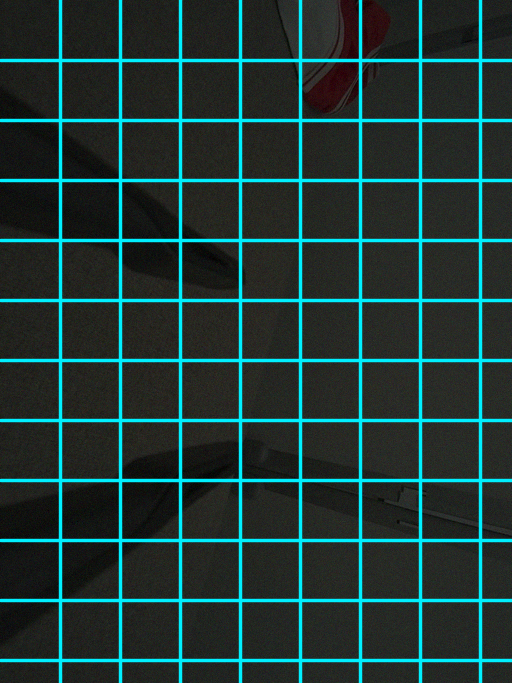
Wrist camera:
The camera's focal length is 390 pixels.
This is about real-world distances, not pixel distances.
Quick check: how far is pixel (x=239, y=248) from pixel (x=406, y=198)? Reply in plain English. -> Just about 47 cm.
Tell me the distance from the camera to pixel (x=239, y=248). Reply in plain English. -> About 30 cm from the camera.
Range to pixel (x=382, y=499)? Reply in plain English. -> 51 cm or so.
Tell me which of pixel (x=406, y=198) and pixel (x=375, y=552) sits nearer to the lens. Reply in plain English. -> pixel (x=375, y=552)
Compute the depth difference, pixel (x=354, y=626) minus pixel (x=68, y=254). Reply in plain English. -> By about 28 cm.
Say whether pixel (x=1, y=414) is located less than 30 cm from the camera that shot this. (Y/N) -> Y.
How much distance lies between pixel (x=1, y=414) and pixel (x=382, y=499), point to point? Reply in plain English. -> The distance is about 48 cm.
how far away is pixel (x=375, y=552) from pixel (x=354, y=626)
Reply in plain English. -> Best guess: 9 cm.
